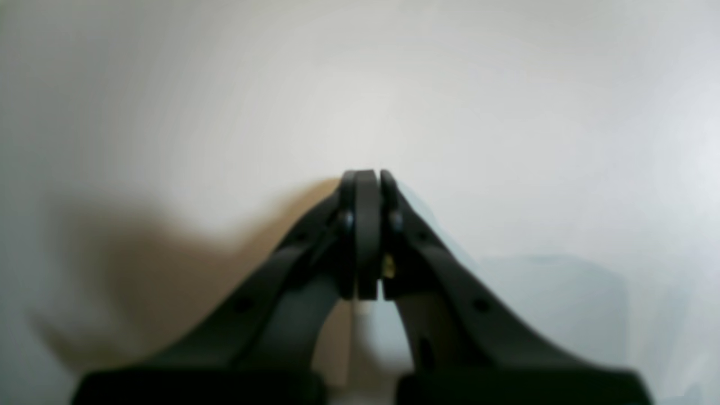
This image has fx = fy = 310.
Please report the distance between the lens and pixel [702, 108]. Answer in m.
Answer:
0.104m
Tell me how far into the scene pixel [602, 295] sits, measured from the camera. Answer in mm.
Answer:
108mm
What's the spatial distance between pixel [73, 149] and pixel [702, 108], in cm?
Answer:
27.2cm
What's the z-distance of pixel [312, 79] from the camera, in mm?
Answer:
125mm
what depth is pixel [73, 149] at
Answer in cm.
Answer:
15.4cm
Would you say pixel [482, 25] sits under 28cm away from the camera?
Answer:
Yes
